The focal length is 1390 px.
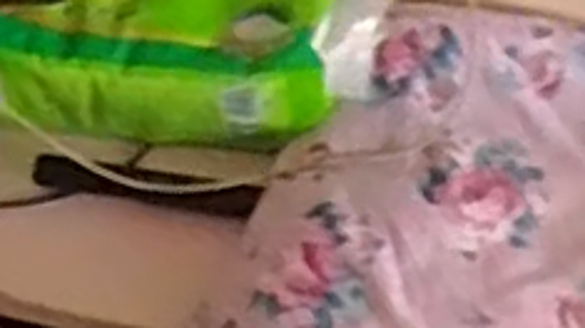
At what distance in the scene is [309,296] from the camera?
0.831 meters

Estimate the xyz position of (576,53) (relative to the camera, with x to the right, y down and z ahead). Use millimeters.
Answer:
(188, -73, 910)

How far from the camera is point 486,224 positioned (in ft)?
2.813

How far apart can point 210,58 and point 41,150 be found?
0.134 meters

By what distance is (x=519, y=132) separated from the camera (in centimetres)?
89.7

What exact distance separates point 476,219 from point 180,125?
8.31 inches

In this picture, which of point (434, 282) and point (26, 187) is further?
point (26, 187)

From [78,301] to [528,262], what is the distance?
0.932 feet

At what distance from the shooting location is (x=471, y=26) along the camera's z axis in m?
0.911

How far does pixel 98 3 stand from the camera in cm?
93.0

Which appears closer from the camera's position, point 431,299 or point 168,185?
point 431,299

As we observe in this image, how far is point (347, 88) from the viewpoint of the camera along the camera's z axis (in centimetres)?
91.0

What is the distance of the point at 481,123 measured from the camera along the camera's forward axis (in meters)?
0.896

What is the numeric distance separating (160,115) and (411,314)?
0.737 feet

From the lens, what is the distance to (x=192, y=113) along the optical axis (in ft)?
3.025

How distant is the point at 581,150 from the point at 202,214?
250mm

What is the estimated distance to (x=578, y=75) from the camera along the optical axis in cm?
90.7

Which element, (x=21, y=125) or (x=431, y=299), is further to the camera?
(x=21, y=125)

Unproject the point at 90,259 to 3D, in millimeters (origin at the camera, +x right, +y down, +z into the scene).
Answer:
(-128, 61, 911)

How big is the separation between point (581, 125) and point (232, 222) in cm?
23.7

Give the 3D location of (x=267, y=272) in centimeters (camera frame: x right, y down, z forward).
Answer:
(-1.5, 6.5, 84.8)
